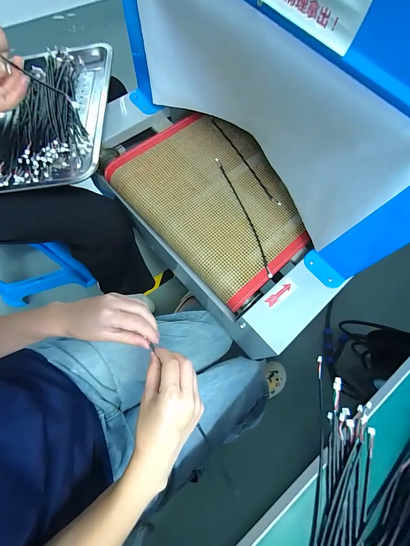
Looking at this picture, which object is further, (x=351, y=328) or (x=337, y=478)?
(x=351, y=328)

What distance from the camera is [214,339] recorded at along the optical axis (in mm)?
572

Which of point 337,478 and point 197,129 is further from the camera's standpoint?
point 197,129

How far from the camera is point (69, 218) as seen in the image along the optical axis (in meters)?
0.580

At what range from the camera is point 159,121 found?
0.606 meters

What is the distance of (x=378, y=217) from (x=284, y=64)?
9.19 inches

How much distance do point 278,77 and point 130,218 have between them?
0.412 m

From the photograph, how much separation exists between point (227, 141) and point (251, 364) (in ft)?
1.626

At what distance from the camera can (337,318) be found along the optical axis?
39.89 inches

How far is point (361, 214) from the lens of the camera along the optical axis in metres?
0.354

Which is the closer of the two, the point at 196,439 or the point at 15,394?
the point at 15,394

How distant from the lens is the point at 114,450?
0.413 meters

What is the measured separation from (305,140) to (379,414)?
38.6cm

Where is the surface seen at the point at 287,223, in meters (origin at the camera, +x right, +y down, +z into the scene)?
(0.167, -0.100, 0.519)

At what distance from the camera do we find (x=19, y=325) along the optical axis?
0.335 m

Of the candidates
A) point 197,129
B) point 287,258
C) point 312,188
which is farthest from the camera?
point 197,129

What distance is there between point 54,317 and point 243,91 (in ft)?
1.479

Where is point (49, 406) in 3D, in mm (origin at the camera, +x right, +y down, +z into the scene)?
(-207, 179, 355)

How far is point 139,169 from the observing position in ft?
1.783

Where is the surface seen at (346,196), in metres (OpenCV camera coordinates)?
(0.205, -0.111, 0.371)

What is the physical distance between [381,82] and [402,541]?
1.416ft

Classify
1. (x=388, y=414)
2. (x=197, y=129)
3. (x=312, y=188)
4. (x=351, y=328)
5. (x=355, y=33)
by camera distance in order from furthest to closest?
(x=351, y=328) → (x=197, y=129) → (x=312, y=188) → (x=388, y=414) → (x=355, y=33)

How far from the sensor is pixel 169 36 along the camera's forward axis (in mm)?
456
